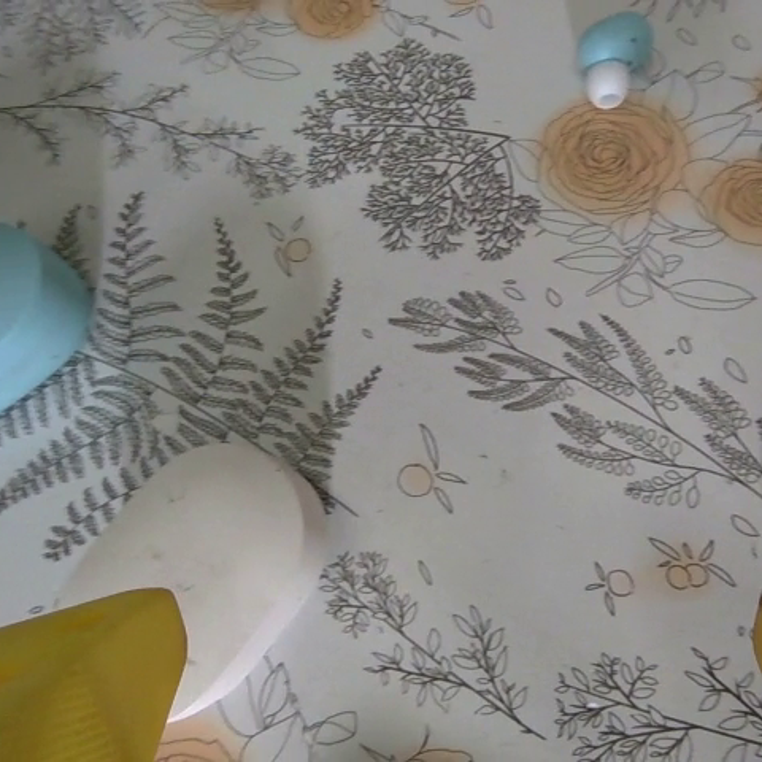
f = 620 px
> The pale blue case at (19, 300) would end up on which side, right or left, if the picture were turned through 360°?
left
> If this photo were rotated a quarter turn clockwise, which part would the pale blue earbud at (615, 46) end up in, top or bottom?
bottom
